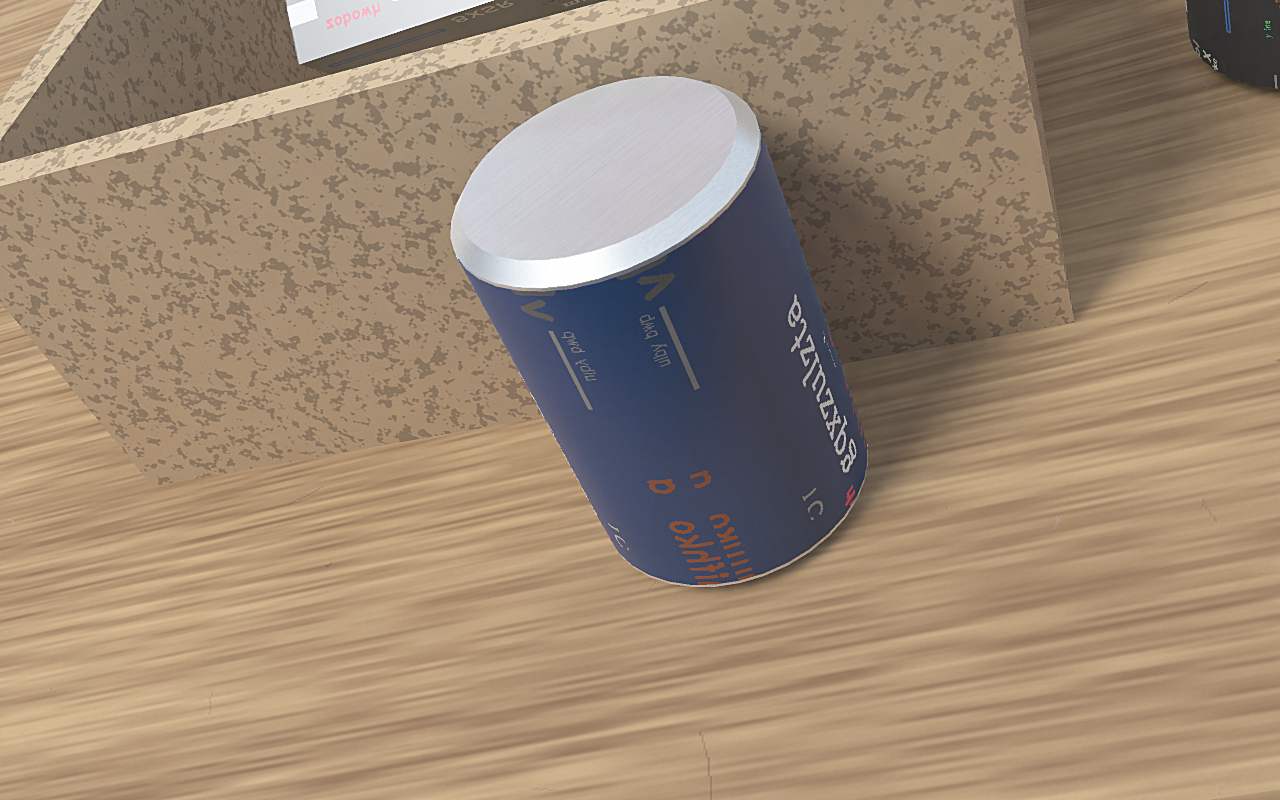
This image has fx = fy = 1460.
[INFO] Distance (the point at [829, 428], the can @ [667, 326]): 6 cm
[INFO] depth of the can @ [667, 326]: 31 cm
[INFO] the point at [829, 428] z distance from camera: 35 cm
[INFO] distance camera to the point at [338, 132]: 38 cm
